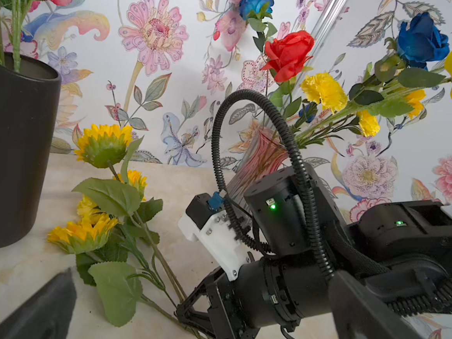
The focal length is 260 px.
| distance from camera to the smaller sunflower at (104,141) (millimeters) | 407 |
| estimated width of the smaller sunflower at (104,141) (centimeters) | 7.7 |
